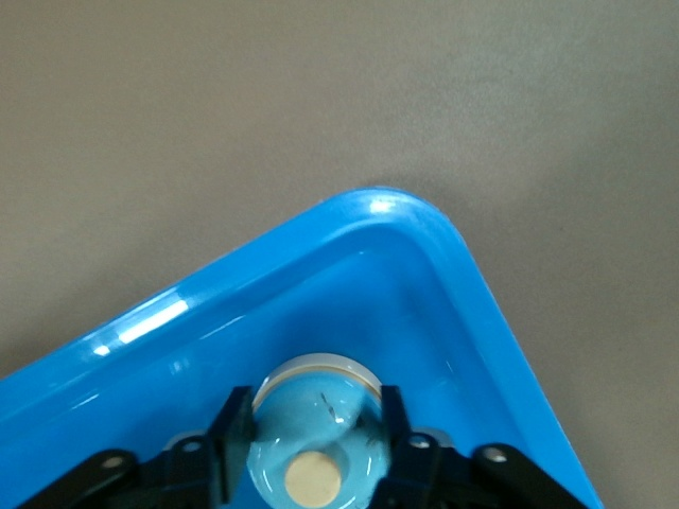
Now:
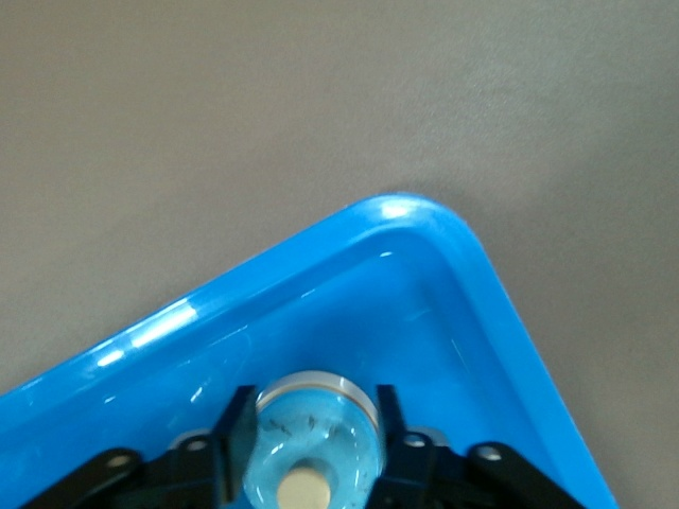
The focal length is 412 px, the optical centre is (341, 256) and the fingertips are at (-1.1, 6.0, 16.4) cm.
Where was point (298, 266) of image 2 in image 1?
[278, 261]
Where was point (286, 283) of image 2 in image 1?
[272, 277]
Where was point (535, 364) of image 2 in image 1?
[520, 365]
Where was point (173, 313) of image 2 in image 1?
[160, 304]
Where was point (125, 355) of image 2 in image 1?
[111, 349]
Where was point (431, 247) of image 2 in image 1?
[412, 244]
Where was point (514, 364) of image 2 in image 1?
[498, 365]
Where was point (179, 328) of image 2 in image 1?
[168, 320]
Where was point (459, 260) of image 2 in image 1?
[442, 258]
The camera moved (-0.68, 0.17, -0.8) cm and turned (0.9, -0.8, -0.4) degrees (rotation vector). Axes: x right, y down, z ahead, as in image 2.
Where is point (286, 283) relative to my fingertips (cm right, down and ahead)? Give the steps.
Same point in image 1: (272, 277)
Lens distortion: small
With the camera's turn undone = (272, 277) rotated by (-0.9, 0.8, 0.4) degrees = (278, 283)
Shift in x = 278 − 286 = -8 px, too small to triangulate
Depth by eye ≈ 16.4 cm
Right of the camera = (x − centre x) × depth ÷ focal length = (286 − 341) × 16.4 ÷ 412 = -2.2 cm
Down from the camera = (y − centre y) × depth ÷ focal length = (283 − 256) × 16.4 ÷ 412 = 1.1 cm
Offset = (right, down, depth) − fingertips = (-2.2, 1.1, 16.4) − (-1.1, 6.0, 16.4) = (-1.1, -4.9, 0.0) cm
Would the fingertips close on that exact spot? no
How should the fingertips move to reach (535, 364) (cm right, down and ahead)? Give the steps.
Same point in image 1: (520, 365)
Lens distortion: small
With the camera's turn undone = (520, 365) rotated by (-0.9, 0.8, 0.4) degrees = (527, 374)
Shift in y = 374 − 364 = 10 px
Pixels from centre = 374 − 256 = 118 px
Depth = (focal length × move down − pixels from centre × move ahead) ÷ shift = (412 × 0.17 − 118 × (-0.8)) ÷ 10 = (70.04 − (-94.4)) ÷ 10 = 164.44 ÷ 10 = 16.4 cm
Right of the camera = (x − centre x) × depth ÷ focal length = (535 − 341) × 16.4 ÷ 412 = 7.7 cm
Down from the camera = (y − centre y) × depth ÷ focal length = (364 − 256) × 16.4 ÷ 412 = 4.3 cm
Offset = (right, down, depth) − fingertips = (7.7, 4.3, 16.4) − (-1.1, 6.0, 16.4) = (8.8, -1.7, 0.0) cm
Would the fingertips close on that exact spot? no
